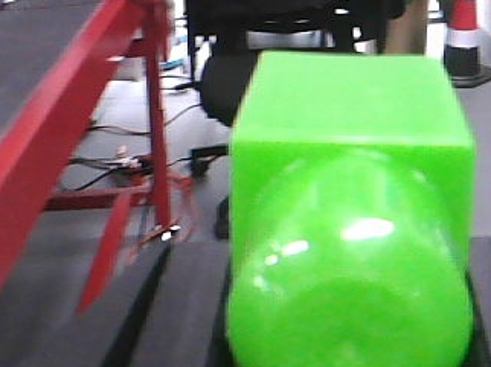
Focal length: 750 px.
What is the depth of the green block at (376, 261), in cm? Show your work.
Physical size ≈ 2.9 cm
Endpoints: (231, 261), (467, 261)
Size in pixels = 467 - 231 = 236 px
Distance = focal length * physical size / size in pixels = 750 * 2.9 / 236 = 9.2 cm
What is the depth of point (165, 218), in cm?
205.2
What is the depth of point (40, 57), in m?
1.151
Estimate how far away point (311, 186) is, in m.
0.092
